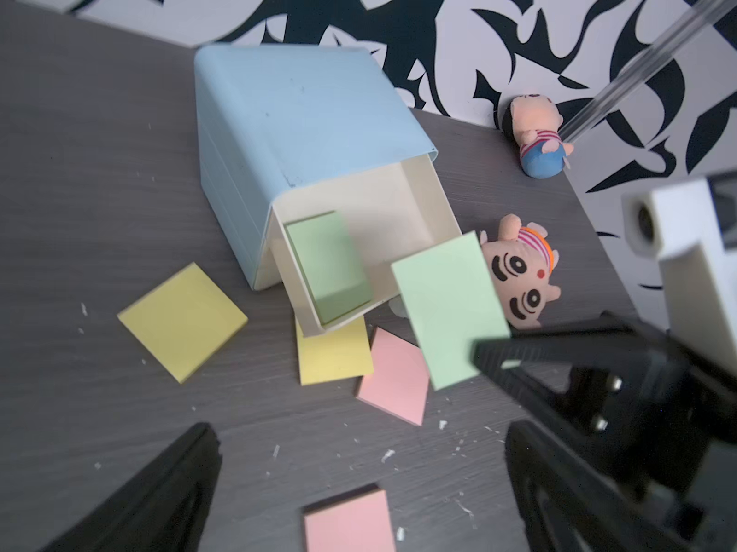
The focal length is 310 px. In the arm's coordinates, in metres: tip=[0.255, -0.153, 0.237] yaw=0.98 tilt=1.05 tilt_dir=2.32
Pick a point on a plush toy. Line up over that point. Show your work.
Plush toy: pixel (522, 257)
Spot straight below the gripper: (262, 455)
Error right in the image ≈ 0.275 m
Error up in the image ≈ 0.200 m
Image right, in the arm's axes = (cos(yaw), sin(yaw)) = (cos(0.98), sin(0.98)) = (0.557, 0.830)
Image up, in the arm's axes = (-sin(yaw), cos(yaw)) = (-0.830, 0.557)
Move = error right * image right + error up * image up = 0.275 * (0.557, 0.830) + 0.200 * (-0.830, 0.557) = (-0.013, 0.340) m
New position = tip + move = (0.255, -0.153) + (-0.013, 0.340) = (0.242, 0.187) m
Distance to move = sqrt((-0.013)^2 + 0.340^2) = 0.340 m
Lined up before moving (within 0.02 m)? 0.340 >= 0.02, so no
